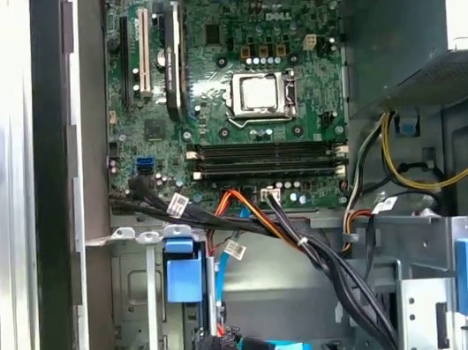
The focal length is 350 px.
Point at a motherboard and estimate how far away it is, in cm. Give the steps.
Location: (226, 85)
Edge pixels: (108, 104), (343, 104)
Span in pixels = 343 - 108 = 235 px
Physical span ~ 24.3 cm
Distance = focal length * physical span / span in pixels = 350 * 24.3 / 235 = 36.2 cm
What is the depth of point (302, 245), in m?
0.299
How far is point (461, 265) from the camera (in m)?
0.207
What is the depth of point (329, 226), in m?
0.362
